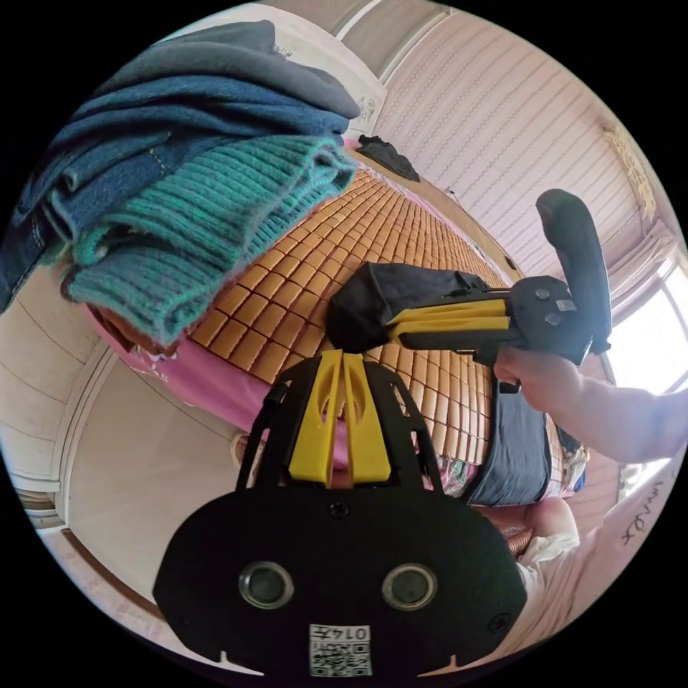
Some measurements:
The camera is separated from the spot at pixel 367,274 by 11.9 inches.
The camera is separated from the spot at pixel 309,244 by 12.0 inches.
The camera is separated from the spot at pixel 273,319 by 8.8 inches.
The camera is separated from the spot at pixel 173,329 by 2.9 inches.
The camera is separated from the spot at pixel 268,299 by 9.1 inches.
The camera is separated from the spot at pixel 220,226 by 3.4 inches.
From the lens, the spot at pixel 316,436 is about 2.8 inches away.
The distance of the spot at pixel 309,244 from the spot at pixel 316,436 is about 12.5 inches.
